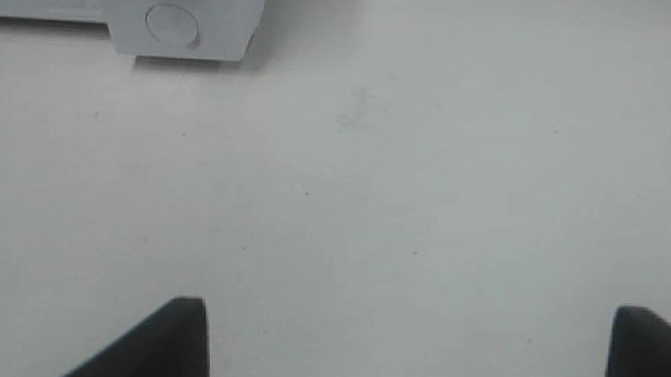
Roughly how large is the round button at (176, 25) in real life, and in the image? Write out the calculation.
Physical size ~ 3.5 cm
Endpoints: (147, 25), (197, 25)
Size in the image = 197 - 147 = 50 px
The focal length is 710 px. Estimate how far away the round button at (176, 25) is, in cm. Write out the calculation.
Distance = focal length * physical size / size in the image = 710 * 3.5 / 50 = 49.7 cm
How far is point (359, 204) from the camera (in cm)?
45.5
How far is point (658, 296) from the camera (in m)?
0.42
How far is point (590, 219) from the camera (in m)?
0.46
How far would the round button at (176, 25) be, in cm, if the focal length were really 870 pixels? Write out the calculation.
Distance = focal length * physical size / size in the image = 870 * 3.5 / 50 = 60.9 cm
